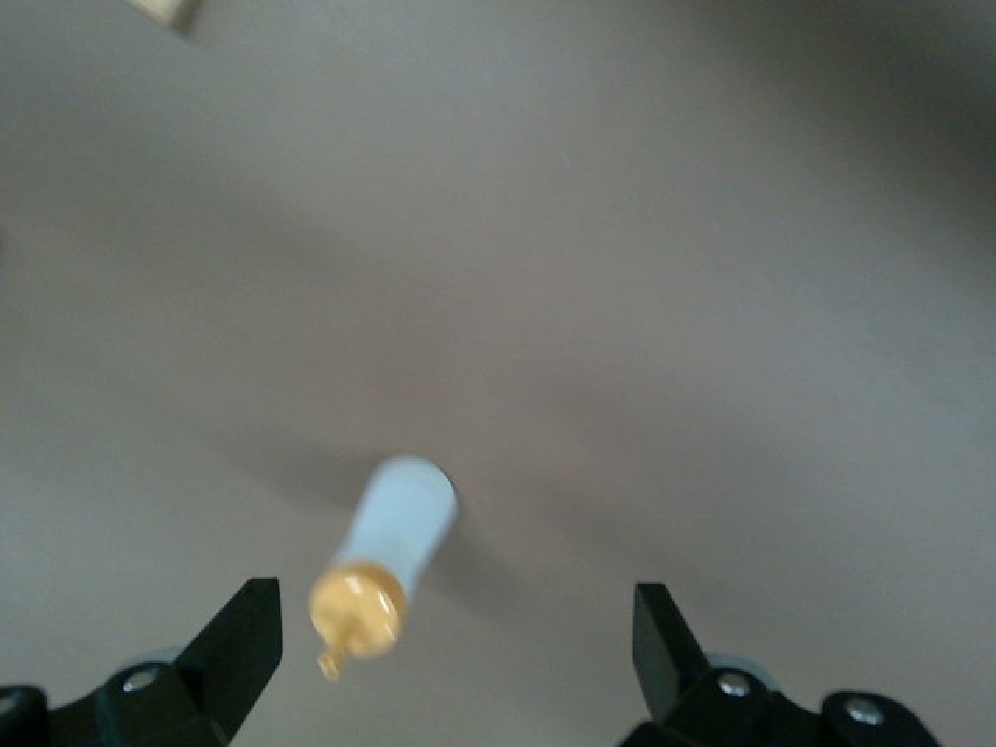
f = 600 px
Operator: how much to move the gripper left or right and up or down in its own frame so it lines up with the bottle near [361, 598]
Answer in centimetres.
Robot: Left: 6.9 centimetres / down: 9.1 centimetres.
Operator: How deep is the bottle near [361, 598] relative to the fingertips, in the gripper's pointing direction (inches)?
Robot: 7.0 inches.
